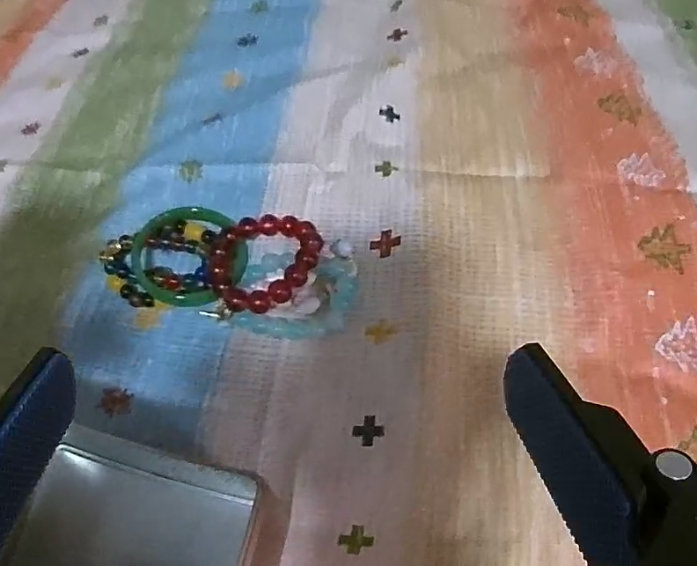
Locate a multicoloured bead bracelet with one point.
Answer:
(125, 271)

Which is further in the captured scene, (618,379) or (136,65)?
(136,65)

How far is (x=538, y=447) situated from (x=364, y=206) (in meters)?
0.258

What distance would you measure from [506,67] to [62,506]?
450mm

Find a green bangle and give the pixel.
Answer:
(177,259)

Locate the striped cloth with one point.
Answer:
(563, 126)

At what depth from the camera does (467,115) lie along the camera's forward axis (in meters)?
0.385

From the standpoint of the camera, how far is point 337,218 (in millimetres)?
343

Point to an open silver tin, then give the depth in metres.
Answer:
[125,557], 0.234 metres

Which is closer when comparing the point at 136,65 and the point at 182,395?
the point at 182,395

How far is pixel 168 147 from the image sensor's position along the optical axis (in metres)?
0.392

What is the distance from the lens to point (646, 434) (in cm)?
25.4

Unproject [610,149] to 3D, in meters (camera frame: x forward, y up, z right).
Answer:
(0.362, 0.093, 0.197)

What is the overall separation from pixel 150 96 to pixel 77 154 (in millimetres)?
84

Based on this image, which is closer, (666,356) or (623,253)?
(666,356)

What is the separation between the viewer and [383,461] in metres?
0.259

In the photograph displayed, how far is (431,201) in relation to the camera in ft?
1.129

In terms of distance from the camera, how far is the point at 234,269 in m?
0.328

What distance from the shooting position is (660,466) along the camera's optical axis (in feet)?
0.242

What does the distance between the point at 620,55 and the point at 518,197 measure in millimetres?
223

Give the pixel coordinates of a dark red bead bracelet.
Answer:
(266, 263)

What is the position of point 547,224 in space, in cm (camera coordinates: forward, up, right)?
(32.9, 3.5, 12.8)
